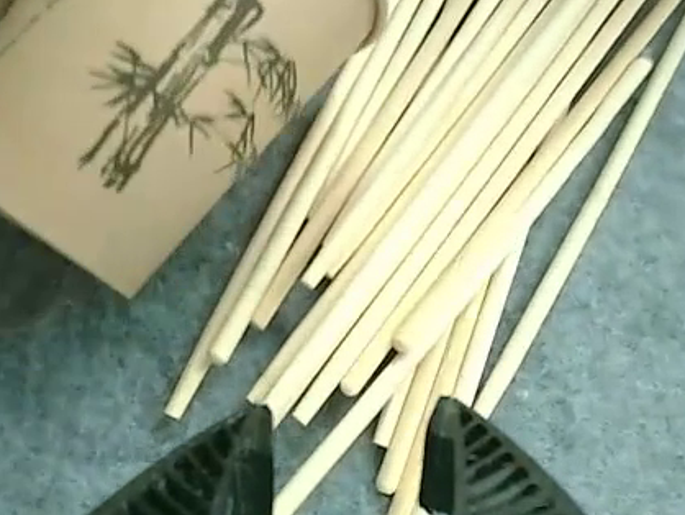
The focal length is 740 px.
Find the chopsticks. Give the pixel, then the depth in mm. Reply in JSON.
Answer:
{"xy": [471, 164], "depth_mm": 214}

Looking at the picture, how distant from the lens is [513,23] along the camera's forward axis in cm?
23.1

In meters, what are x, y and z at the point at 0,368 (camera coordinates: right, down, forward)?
(-0.083, 0.027, 0.177)

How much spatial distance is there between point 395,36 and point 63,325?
0.12 meters

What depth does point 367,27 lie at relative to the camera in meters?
0.17

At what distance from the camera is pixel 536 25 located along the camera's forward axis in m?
0.23

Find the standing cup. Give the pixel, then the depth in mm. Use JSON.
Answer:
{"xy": [145, 68], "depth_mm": 139}

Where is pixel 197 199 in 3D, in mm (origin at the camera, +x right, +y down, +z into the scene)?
(-31, -12, 157)

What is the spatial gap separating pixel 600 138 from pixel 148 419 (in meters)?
0.16

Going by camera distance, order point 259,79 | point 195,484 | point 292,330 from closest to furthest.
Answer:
1. point 195,484
2. point 259,79
3. point 292,330

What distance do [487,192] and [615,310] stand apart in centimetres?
5.2

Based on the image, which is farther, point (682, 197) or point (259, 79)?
point (682, 197)

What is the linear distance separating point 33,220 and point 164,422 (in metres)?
0.07

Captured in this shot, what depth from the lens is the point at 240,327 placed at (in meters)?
0.18

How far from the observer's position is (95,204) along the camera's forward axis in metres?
0.14

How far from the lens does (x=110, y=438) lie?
0.18 m

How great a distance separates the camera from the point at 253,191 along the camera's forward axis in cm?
20.4

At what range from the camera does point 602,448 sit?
0.671 ft

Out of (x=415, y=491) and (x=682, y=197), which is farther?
(x=682, y=197)
